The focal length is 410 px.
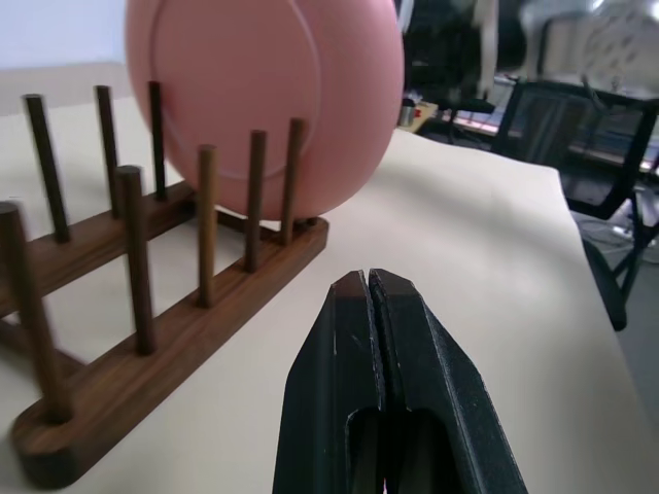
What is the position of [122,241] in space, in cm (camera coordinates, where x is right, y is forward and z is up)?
(-12.6, 24.8, 0.5)

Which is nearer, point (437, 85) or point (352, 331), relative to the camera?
point (352, 331)

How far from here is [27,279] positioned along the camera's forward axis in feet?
0.347

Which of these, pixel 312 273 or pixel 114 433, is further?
pixel 312 273

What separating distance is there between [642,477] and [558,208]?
14.10 inches

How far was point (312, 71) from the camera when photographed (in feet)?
0.690

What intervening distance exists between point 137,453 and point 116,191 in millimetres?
160

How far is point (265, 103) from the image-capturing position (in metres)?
0.230

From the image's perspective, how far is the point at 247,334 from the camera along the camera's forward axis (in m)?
0.209

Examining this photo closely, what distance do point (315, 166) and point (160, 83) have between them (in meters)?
0.114

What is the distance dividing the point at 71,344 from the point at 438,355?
0.182m

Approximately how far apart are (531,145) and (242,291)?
4.343ft

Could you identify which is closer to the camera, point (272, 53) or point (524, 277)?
point (272, 53)

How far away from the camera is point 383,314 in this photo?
7.6 centimetres

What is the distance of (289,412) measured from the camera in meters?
0.062

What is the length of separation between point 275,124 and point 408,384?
20.0 cm

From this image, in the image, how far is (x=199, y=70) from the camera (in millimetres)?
239

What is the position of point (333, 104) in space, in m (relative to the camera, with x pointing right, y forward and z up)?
(0.003, 0.215, 0.077)

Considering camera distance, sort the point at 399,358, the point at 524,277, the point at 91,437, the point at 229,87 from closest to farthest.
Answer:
the point at 399,358
the point at 91,437
the point at 229,87
the point at 524,277

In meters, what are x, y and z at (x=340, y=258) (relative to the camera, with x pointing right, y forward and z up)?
(0.009, 0.290, -0.007)

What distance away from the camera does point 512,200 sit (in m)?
0.464

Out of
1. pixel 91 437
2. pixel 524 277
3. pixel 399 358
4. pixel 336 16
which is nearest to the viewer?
pixel 399 358

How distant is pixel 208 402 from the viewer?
0.169 metres
